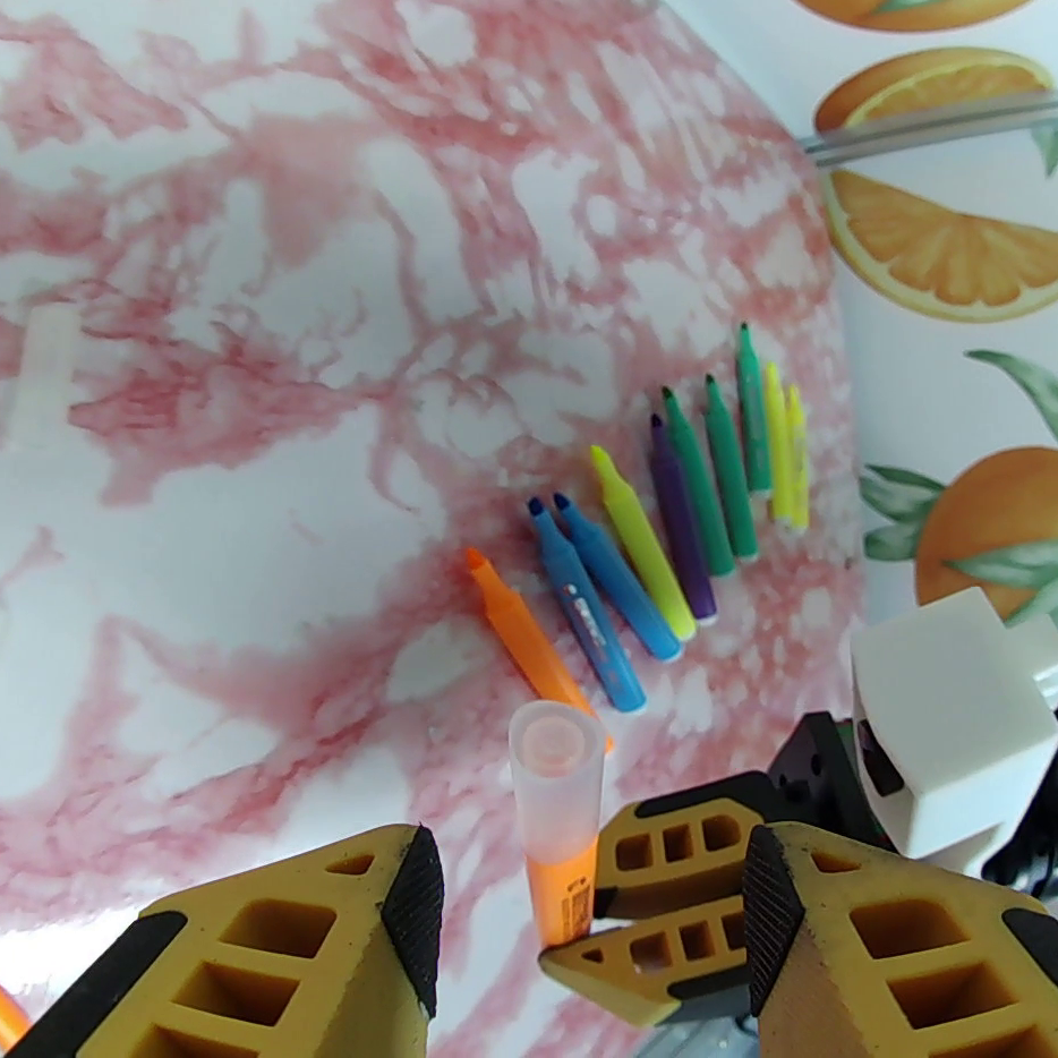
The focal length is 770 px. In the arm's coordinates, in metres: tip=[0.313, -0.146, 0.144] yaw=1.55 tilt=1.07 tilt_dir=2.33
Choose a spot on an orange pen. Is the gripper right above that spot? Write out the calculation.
Orange pen: at (504, 608)
Going straight down, the gripper lands at: (133, 712)
Offset right in the picture ~ 0.143 m
Offset up in the picture ~ 0.036 m
Picture right, in the arm's axes = (cos(yaw), sin(yaw)) = (cos(1.55), sin(1.55)) = (0.021, 1.000)
Picture up, in the arm's axes = (-sin(yaw), cos(yaw)) = (-1.000, 0.021)
Move = offset right * picture right + offset up * picture up = 0.143 * (0.021, 1.000) + 0.036 * (-1.000, 0.021) = (-0.033, 0.144) m
New position = tip + move = (0.313, -0.146) + (-0.033, 0.144) = (0.280, -0.002) m
Length of the move = sqrt((-0.033)**2 + 0.144**2) = 0.148 m
Lined up (within 0.02 m)? 0.148 >= 0.02, so no
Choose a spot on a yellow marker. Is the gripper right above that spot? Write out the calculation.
Yellow marker: at (625, 512)
Going straight down, the gripper lands at: (133, 712)
Offset right in the picture ~ 0.228 m
Offset up in the picture ~ 0.083 m
Picture right, in the arm's axes = (cos(yaw), sin(yaw)) = (cos(1.55), sin(1.55)) = (0.021, 1.000)
Picture up, in the arm's axes = (-sin(yaw), cos(yaw)) = (-1.000, 0.021)
Move = offset right * picture right + offset up * picture up = 0.228 * (0.021, 1.000) + 0.083 * (-1.000, 0.021) = (-0.078, 0.230) m
New position = tip + move = (0.313, -0.146) + (-0.078, 0.230) = (0.235, 0.084) m
Length of the move = sqrt((-0.078)**2 + 0.230**2) = 0.243 m
Lined up (within 0.02 m)? 0.243 >= 0.02, so no
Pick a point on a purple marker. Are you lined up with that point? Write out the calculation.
Purple marker: at (676, 512)
Going straight down, the gripper lands at: (133, 712)
Offset right in the picture ~ 0.284 m
Offset up in the picture ~ 0.090 m
Picture right, in the arm's axes = (cos(yaw), sin(yaw)) = (cos(1.55), sin(1.55)) = (0.021, 1.000)
Picture up, in the arm's axes = (-sin(yaw), cos(yaw)) = (-1.000, 0.021)
Move = offset right * picture right + offset up * picture up = 0.284 * (0.021, 1.000) + 0.090 * (-1.000, 0.021) = (-0.084, 0.286) m
New position = tip + move = (0.313, -0.146) + (-0.084, 0.286) = (0.229, 0.140) m
Length of the move = sqrt((-0.084)**2 + 0.286**2) = 0.298 m
Lined up (within 0.02 m)? 0.298 >= 0.02, so no
